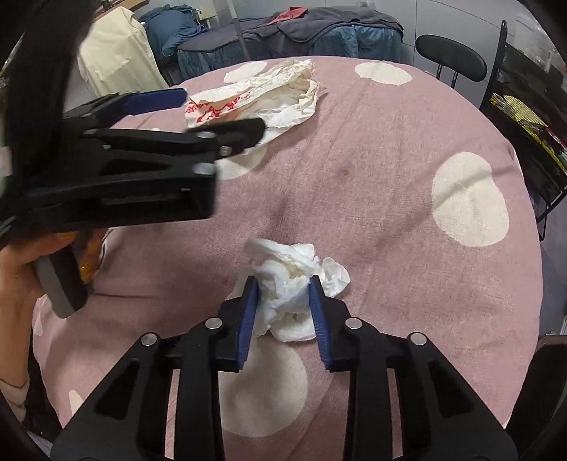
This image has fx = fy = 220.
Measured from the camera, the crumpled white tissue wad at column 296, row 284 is 4.6 inches away.
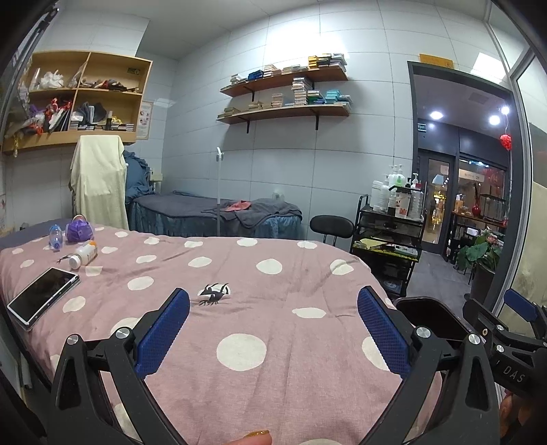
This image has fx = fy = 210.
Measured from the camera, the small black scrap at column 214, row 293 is 15.2 inches away.
